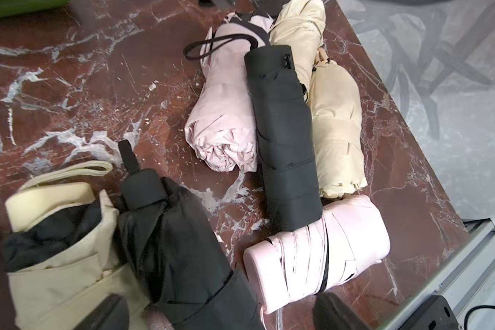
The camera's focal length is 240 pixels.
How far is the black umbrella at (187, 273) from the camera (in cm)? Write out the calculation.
True size ≈ 5.4 cm
Opposite edges: (150, 296), (222, 252)
Size in the image = √((222 − 150)² + (296 − 252)²) = 84 px
Depth = focal length × true size / size in the image = 240 × 5.4 / 84 = 15.4 cm
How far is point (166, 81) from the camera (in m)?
0.270
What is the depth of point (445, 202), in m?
0.384
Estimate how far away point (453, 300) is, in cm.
31.8
